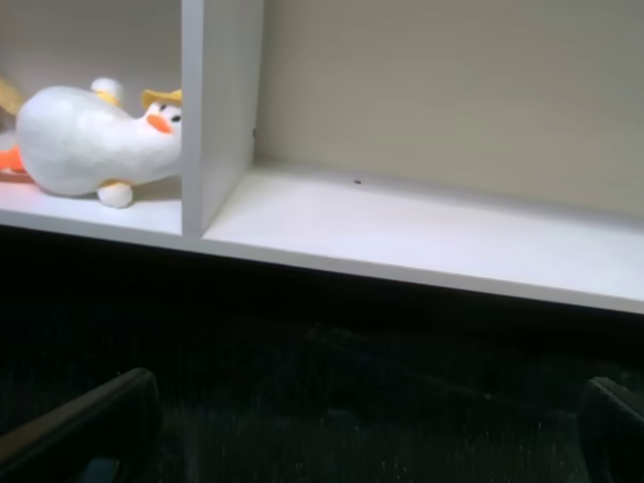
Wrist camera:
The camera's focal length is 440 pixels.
(1) Which way to the white duck plush at (95, 149) from the tool tip, left or right? Use a full sentence.
Solution: Aligning the TCP with the white duck plush at (95, 149) requires a shift to the left.
(2) In the approach direction, what's the distance between the fingertips and the white duck plush at (95, 149)? A rough figure will do. Use a full sentence.
Solution: Along the gripper's pointing direction, the white duck plush at (95, 149) lies ahead of the fingertips by 22cm.
